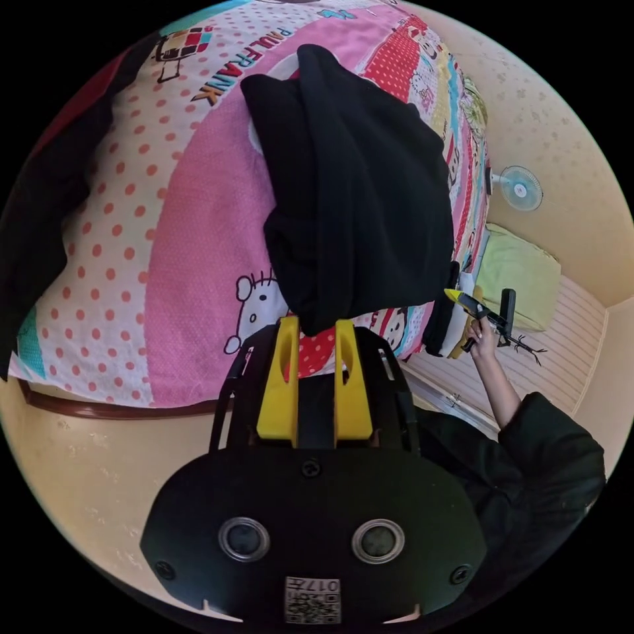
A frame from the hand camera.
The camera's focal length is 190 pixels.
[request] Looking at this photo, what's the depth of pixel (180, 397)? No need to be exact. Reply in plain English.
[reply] The camera sees pixel (180, 397) at a depth of 0.13 meters.
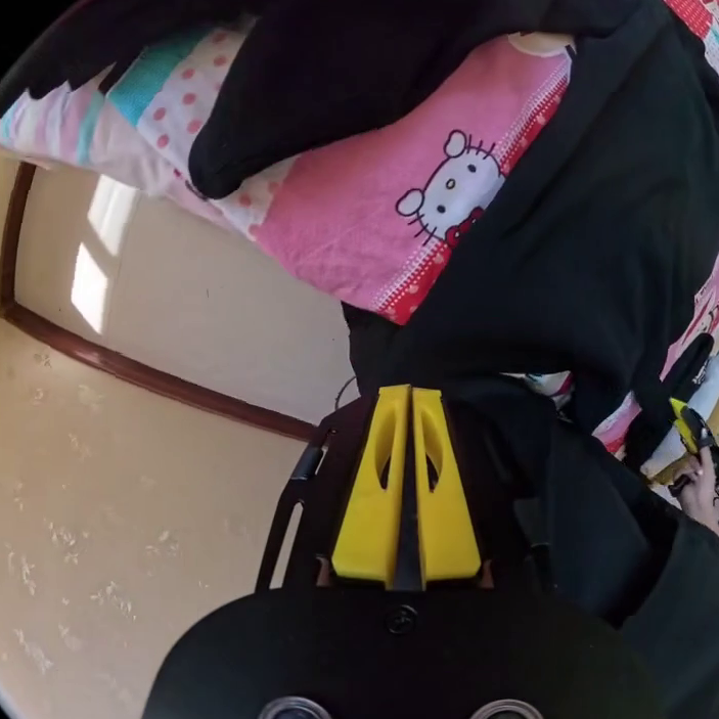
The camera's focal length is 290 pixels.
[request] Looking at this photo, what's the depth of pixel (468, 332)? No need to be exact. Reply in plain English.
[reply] The camera sees pixel (468, 332) at a depth of 0.20 meters.
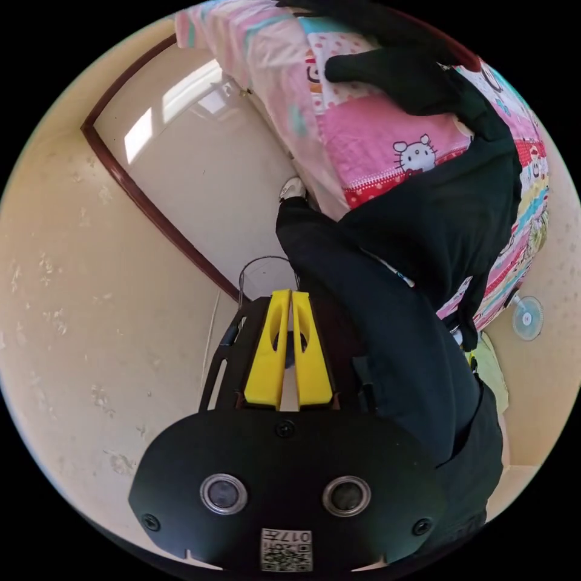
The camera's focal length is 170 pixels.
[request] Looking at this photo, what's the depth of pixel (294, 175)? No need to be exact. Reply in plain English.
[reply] The camera sees pixel (294, 175) at a depth of 0.55 meters.
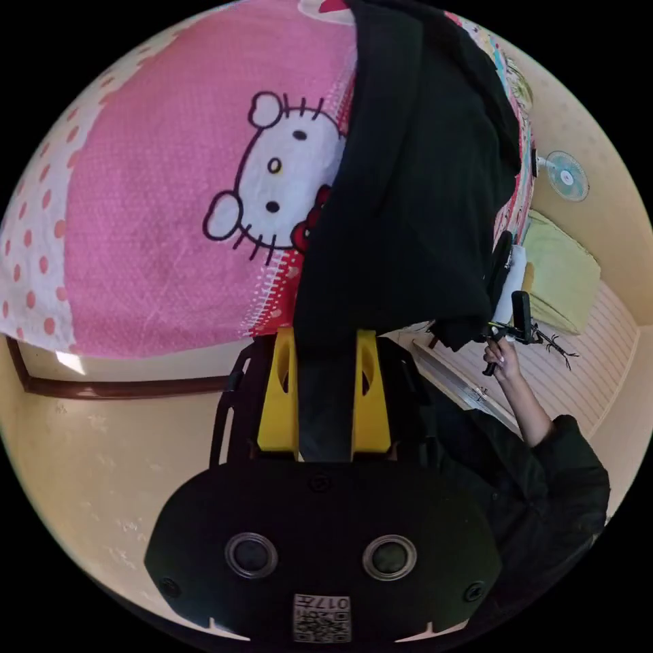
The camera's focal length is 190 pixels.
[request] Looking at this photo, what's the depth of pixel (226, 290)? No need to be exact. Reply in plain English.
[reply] The camera sees pixel (226, 290) at a depth of 0.08 meters.
